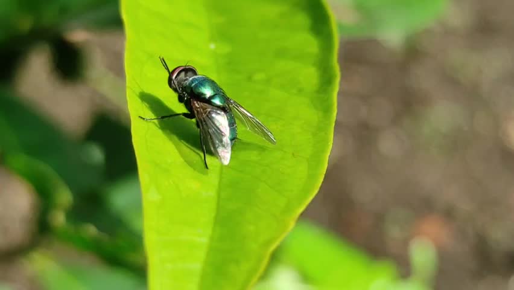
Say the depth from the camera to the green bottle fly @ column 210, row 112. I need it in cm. The camera is separated from the green bottle fly @ column 210, row 112 by 8.5 cm.
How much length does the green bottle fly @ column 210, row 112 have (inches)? The length of the green bottle fly @ column 210, row 112 is about 0.5 in.
